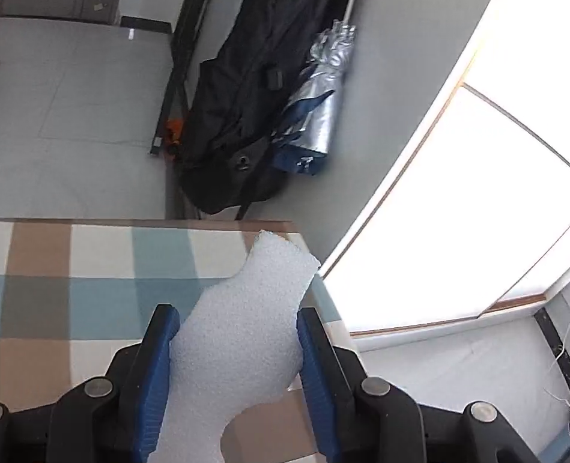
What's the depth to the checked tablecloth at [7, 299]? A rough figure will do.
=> Roughly 25 cm
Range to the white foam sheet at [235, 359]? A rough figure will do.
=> Roughly 10 cm
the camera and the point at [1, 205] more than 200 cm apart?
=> No
